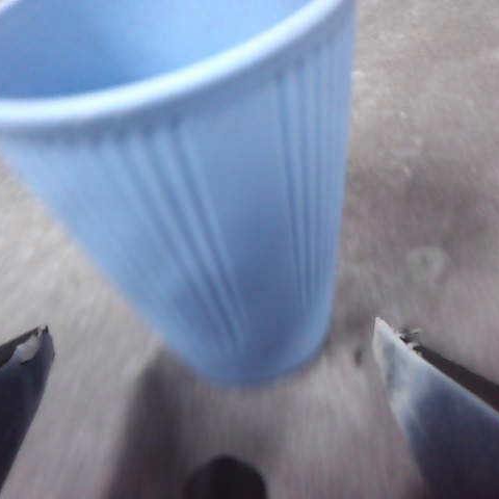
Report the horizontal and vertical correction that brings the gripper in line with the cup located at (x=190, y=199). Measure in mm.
left by 5, up by 52
